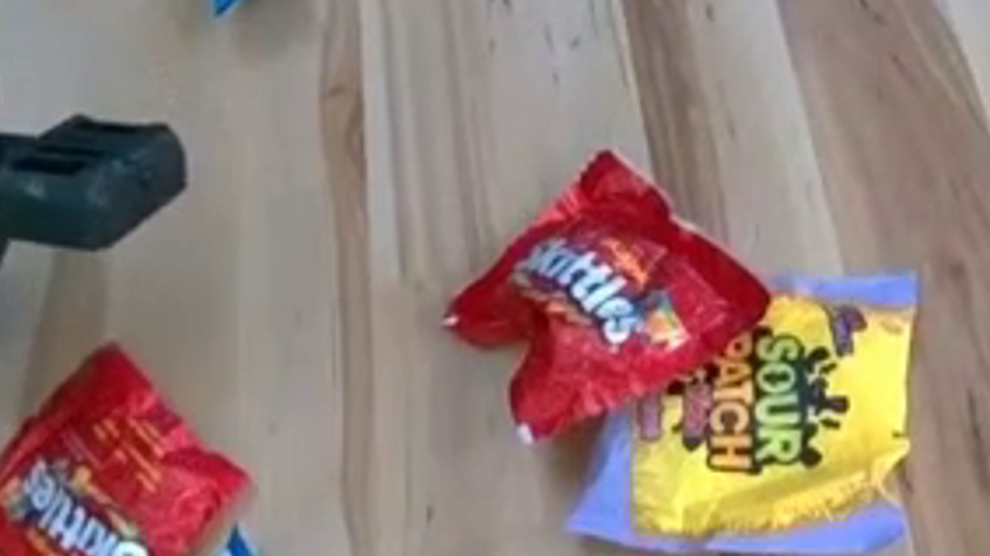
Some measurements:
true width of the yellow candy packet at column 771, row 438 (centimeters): 6.0
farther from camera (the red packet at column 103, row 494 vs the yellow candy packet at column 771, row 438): red packet
